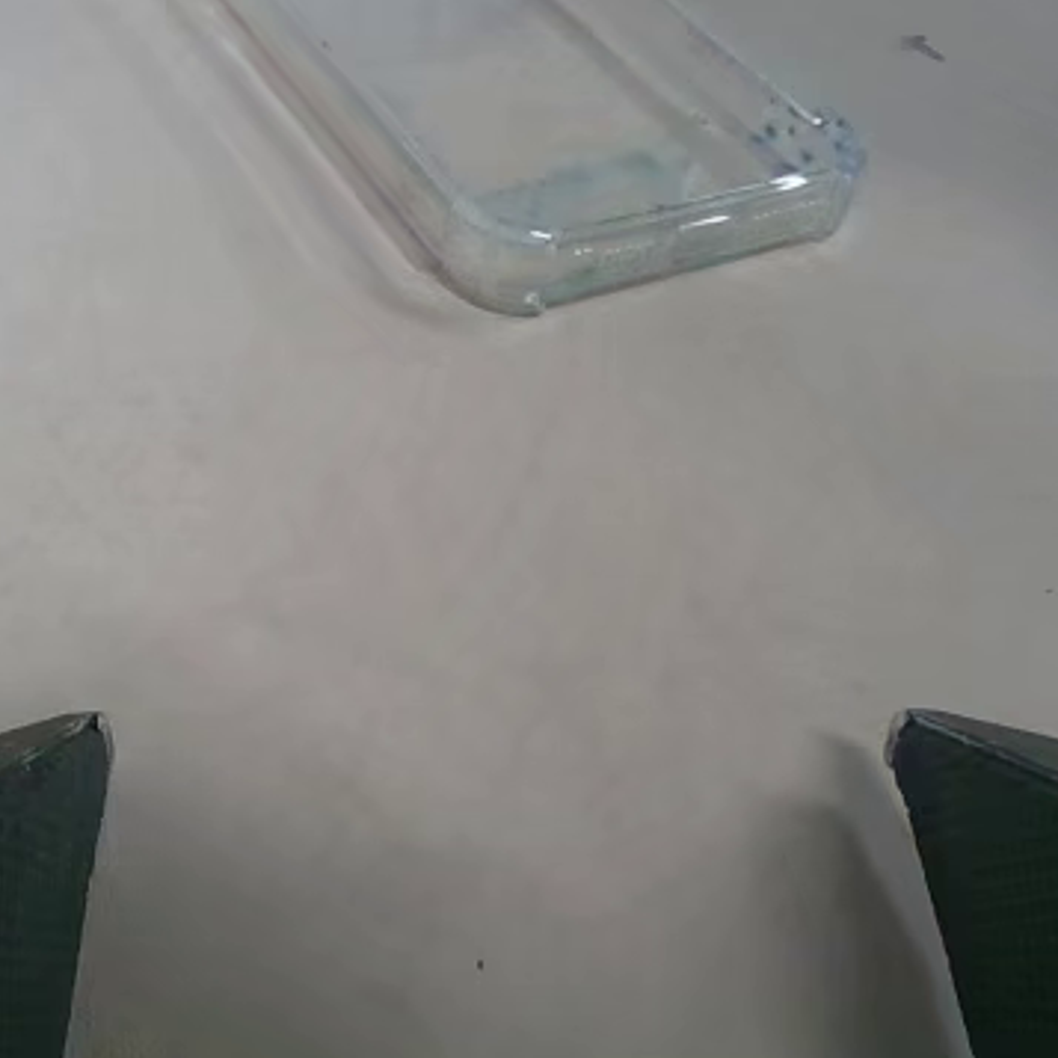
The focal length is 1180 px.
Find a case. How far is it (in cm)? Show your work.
Location: (558, 140)
Opposite edges: (342, 152), (860, 152)
Apparent size = 860 - 342 = 518 px
Real size ≈ 7.3 cm
Depth = focal length · real size / apparent size = 1180 · 7.3 / 518 = 16.6 cm
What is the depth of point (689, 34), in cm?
17.9
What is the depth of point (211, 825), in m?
0.105
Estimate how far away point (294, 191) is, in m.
0.156
